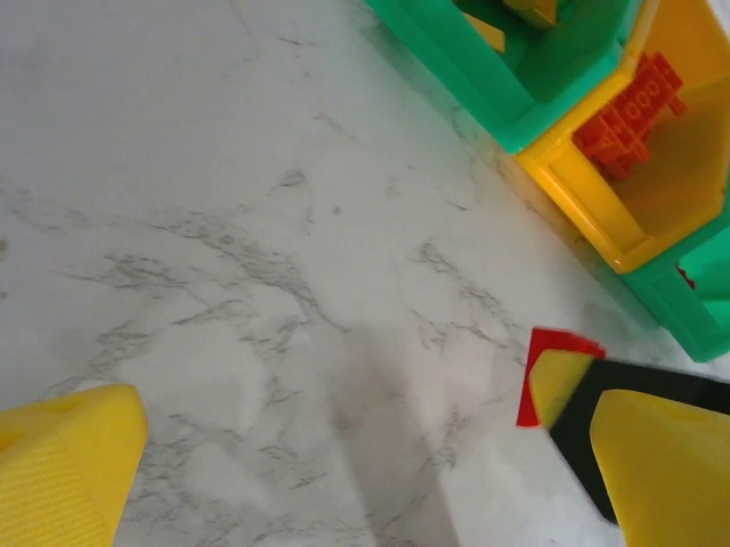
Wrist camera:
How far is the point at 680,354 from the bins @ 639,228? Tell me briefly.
My estimate is 174 mm.
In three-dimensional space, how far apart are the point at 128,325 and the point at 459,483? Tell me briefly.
The distance is about 188 mm.
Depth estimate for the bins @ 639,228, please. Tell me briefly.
About 284 mm.
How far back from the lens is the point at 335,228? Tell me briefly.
It's 223 mm away.
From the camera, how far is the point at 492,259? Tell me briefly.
About 278 mm.
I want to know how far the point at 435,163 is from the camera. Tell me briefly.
The depth is 262 mm.
